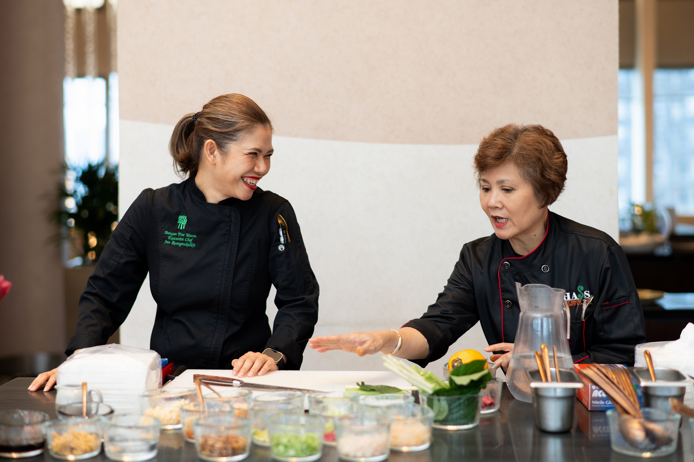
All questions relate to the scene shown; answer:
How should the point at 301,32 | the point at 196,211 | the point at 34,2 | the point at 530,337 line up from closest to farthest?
the point at 530,337
the point at 196,211
the point at 301,32
the point at 34,2

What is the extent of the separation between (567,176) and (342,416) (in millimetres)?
2143

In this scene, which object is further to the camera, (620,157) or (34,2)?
(620,157)

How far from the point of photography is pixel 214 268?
6.56ft

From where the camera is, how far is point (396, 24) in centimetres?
279

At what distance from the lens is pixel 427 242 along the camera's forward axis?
2.88m

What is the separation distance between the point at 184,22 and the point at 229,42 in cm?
21

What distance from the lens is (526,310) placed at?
1444mm

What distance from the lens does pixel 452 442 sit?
1.18 meters

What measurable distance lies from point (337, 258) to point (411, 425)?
5.76 feet

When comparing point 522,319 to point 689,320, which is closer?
point 522,319

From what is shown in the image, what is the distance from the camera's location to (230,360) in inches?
79.0

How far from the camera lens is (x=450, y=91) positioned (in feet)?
9.29

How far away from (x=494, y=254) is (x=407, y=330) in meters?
0.42

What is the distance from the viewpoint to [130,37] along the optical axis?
2.73 metres

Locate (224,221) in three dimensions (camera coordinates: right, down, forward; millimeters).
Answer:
(-393, -30, 2033)

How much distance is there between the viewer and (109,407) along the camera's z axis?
4.21 ft

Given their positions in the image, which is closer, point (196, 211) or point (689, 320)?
point (196, 211)

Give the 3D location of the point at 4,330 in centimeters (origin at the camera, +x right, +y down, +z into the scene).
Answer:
(-270, 79, 500)

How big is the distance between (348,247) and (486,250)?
94 centimetres

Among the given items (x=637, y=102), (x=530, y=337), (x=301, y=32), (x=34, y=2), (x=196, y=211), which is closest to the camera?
(x=530, y=337)

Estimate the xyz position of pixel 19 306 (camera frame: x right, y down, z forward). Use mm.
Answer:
(-2610, 601, 5051)

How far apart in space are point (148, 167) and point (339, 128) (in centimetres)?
86
